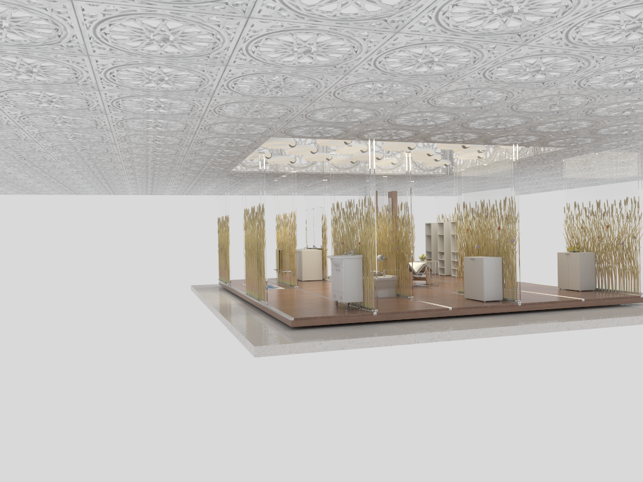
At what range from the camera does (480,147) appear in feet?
40.5

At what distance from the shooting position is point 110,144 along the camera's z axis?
9.54 m

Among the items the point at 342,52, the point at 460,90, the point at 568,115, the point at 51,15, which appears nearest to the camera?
the point at 51,15

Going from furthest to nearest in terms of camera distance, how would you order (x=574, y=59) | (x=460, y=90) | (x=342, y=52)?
(x=460, y=90)
(x=574, y=59)
(x=342, y=52)

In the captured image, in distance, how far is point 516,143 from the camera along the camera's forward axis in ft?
29.3

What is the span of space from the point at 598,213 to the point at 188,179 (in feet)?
33.6

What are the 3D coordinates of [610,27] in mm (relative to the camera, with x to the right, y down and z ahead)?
(2379, -1758, 4591)

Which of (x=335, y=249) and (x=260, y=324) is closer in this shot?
(x=260, y=324)

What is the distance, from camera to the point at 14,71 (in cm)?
544

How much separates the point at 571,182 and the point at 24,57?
9.81 m

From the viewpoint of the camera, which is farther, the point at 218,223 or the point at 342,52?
the point at 218,223

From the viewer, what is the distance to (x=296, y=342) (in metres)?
6.79

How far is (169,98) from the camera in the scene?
6.56 meters

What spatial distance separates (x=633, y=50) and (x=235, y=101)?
14.0ft

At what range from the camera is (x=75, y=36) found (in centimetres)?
454

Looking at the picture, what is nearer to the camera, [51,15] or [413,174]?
[51,15]

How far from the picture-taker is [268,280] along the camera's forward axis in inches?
581

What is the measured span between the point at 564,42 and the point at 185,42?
3.31 m

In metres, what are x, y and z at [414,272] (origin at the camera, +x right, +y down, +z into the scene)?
(2.01, 0.67, 12.09)

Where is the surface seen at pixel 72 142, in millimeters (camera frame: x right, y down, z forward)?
(-4181, -1650, 9351)

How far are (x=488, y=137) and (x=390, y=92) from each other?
3745 mm

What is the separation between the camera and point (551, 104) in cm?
728

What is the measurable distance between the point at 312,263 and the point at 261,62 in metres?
9.38
